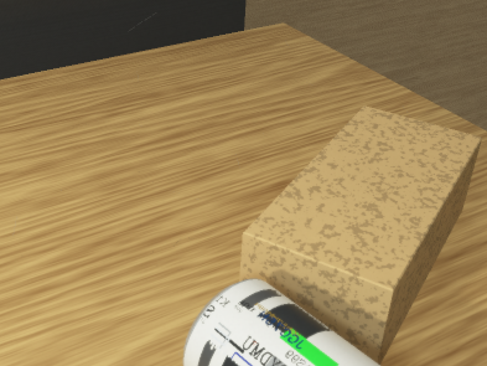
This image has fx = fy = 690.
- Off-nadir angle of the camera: 57°
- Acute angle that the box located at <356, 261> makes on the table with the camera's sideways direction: 61°
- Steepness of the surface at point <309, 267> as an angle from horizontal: 90°
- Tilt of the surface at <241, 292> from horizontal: 0°
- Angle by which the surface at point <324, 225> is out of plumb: 90°
